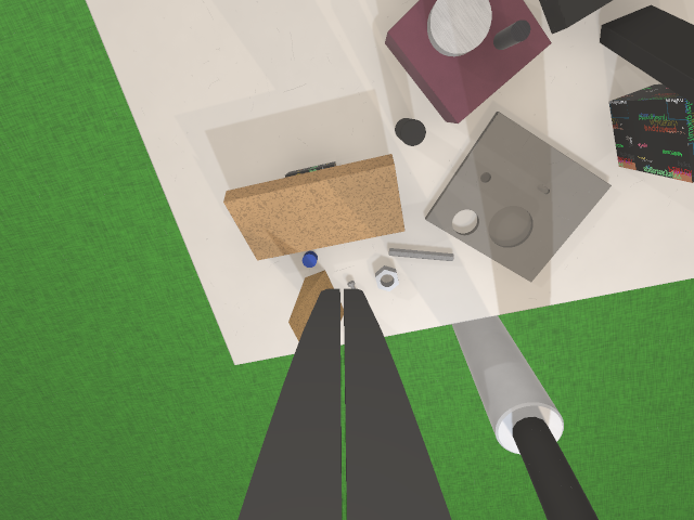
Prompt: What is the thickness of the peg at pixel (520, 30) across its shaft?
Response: 14 mm.

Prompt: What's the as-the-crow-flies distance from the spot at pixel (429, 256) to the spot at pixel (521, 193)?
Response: 120 mm.

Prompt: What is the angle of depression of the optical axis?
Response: 69°.

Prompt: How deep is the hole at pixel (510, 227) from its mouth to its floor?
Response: 6 mm.

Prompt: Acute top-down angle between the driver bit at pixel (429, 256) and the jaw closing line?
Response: 5°.

